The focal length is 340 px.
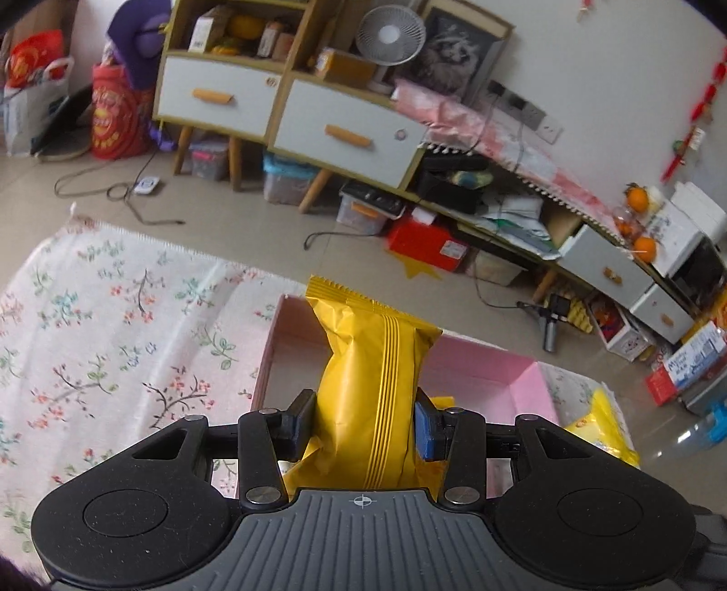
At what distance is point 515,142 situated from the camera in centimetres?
77.9

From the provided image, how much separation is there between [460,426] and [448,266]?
0.971 meters

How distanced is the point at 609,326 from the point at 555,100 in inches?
36.80

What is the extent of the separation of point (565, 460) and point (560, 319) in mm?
1028

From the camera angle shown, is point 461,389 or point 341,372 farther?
point 461,389

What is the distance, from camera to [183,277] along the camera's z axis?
0.875ft

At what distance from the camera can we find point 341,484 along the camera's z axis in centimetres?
10.9

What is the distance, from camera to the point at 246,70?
2.080 feet

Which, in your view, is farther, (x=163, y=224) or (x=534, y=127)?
(x=534, y=127)

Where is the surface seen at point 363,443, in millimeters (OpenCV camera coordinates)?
(-1, 45, 113)

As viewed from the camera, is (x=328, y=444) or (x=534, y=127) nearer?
(x=328, y=444)

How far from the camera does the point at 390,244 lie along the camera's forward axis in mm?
988

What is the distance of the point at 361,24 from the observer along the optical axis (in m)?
0.634

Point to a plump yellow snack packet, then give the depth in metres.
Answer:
(373, 373), 0.124 metres

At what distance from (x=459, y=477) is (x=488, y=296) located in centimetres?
102.4

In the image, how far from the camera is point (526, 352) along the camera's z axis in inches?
36.03

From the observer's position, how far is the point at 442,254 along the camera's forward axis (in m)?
0.989

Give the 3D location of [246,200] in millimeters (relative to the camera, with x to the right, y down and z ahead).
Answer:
(-348, -337, 918)
